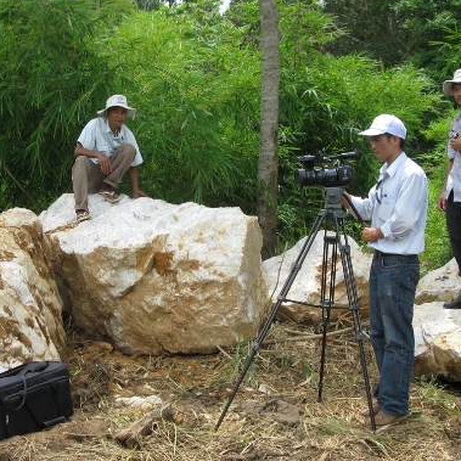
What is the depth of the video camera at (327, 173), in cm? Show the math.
Opposite edges: (297, 159), (360, 157)
Physical size ≈ 27.4 cm
Size in the image = √((360 − 297)² + (159 − 157)²) = 63 px
Focal length ≈ 780 px
Depth = focal length × physical size ÷ size in the image = 780 × 27.4 ÷ 63 = 339.2 cm
